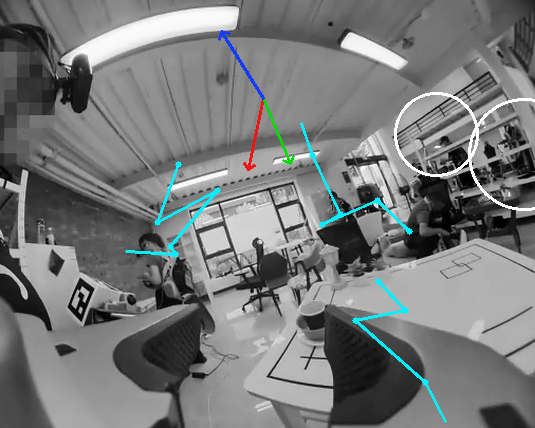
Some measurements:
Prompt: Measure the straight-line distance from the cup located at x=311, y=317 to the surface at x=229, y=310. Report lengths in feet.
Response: They're about 9 ft apart.

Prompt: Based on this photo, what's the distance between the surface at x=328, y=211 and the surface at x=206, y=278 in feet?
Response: roughly 13 ft

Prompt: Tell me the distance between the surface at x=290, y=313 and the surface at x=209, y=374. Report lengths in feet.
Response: 4 ft

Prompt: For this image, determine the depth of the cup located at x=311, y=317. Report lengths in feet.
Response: It's 1 ft away.

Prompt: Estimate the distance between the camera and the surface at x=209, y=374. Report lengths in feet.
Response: I'd say 3 ft.

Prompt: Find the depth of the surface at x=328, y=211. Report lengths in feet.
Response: Its depth is about 15 ft.

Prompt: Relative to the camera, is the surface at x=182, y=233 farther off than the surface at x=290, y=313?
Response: yes

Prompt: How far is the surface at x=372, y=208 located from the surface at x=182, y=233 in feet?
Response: Straight line: 20 ft.

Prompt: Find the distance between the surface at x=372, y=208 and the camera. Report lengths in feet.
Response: About 17 ft from the camera.

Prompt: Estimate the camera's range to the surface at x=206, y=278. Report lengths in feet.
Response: Close to 12 ft.

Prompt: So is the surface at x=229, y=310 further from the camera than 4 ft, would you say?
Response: yes

